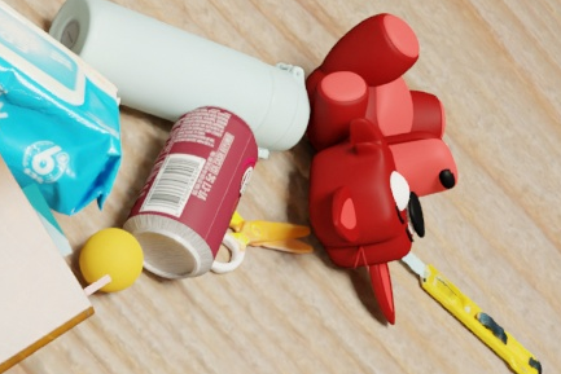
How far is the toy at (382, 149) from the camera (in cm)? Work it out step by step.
Edge pixels: (382, 13), (389, 324)
Physical size ≈ 24.1 cm
Size in the image = sqrt((389 - 382)^2 + (324 - 13)^2) = 311 px
Focal length ≈ 1190 px
Distance from the camera = focal length * physical size / size in the image = 1190 * 24.1 / 311 = 92.2 cm
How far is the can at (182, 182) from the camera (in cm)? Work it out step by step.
Edge pixels: (224, 108), (157, 275)
Physical size ≈ 12.1 cm
Size in the image = sqrt((224 - 157)^2 + (275 - 108)^2) = 180 px
Distance from the camera = focal length * physical size / size in the image = 1190 * 12.1 / 180 = 80.0 cm
